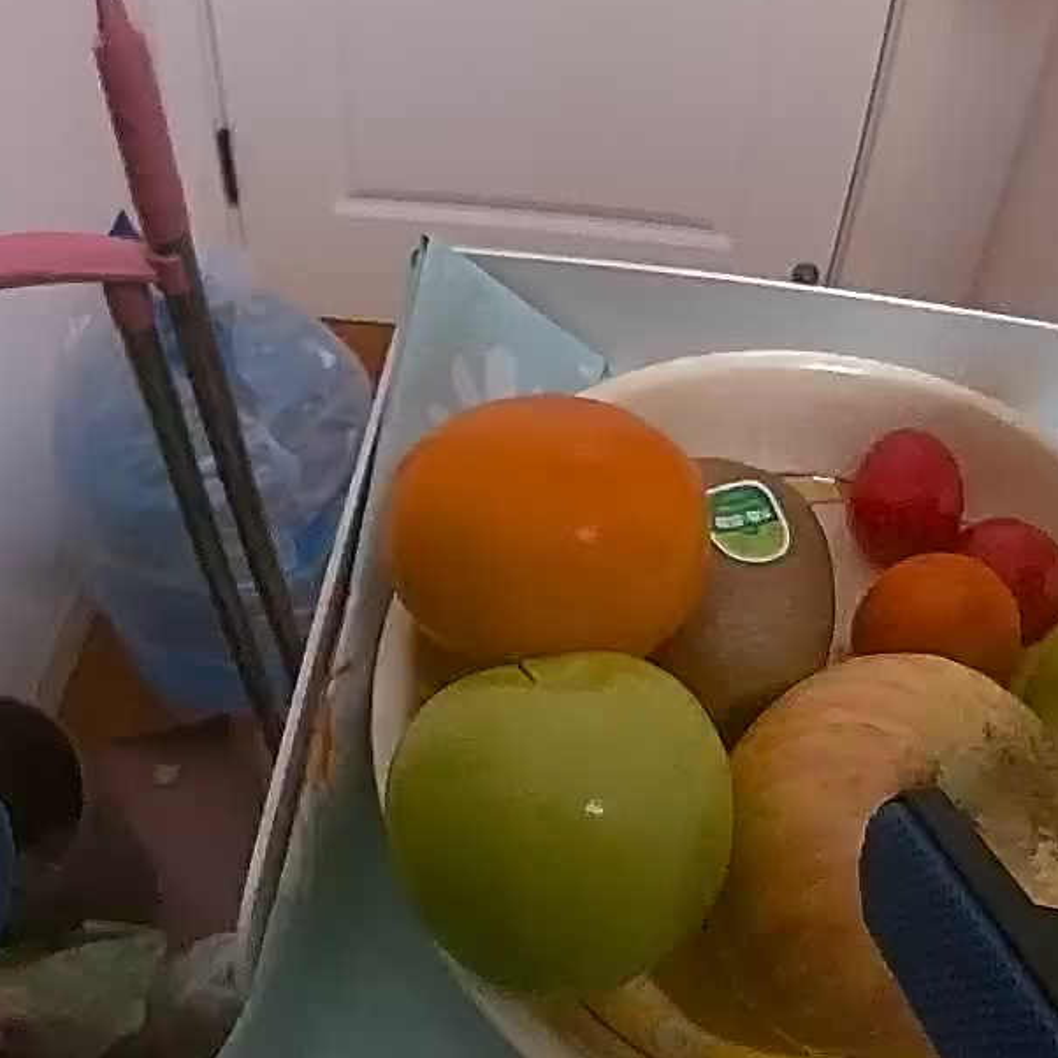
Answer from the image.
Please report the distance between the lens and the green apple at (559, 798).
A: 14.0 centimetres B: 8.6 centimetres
A
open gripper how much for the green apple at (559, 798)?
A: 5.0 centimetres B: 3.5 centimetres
A
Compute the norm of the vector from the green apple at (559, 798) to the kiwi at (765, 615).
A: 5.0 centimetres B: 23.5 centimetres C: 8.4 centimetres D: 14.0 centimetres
C
